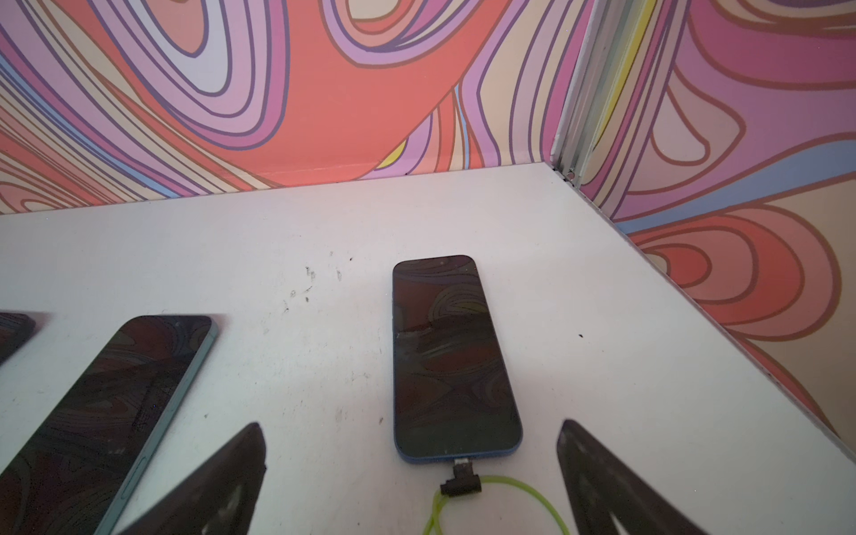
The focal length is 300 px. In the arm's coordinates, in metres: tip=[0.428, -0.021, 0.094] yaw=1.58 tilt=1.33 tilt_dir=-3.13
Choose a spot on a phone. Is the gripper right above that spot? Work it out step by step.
Phone: pixel (456, 409)
Going straight down, the gripper lands at: (415, 511)
Offset right in the image ≈ 0.023 m
Offset up in the image ≈ 0.043 m
Image right, in the arm's axes = (cos(yaw), sin(yaw)) = (cos(1.58), sin(1.58)) = (-0.009, 1.000)
Image up, in the arm's axes = (-sin(yaw), cos(yaw)) = (-1.000, -0.009)
Move = offset right × image right + offset up × image up = 0.023 × (-0.009, 1.000) + 0.043 × (-1.000, -0.009) = (-0.043, 0.023) m
Target = tip + move = (0.428, -0.021) + (-0.043, 0.023) = (0.385, 0.002) m
Distance to move = √((-0.043)² + 0.023²) = 0.049 m
Lined up (within 0.02 m)? 0.049 ≥ 0.02, so no
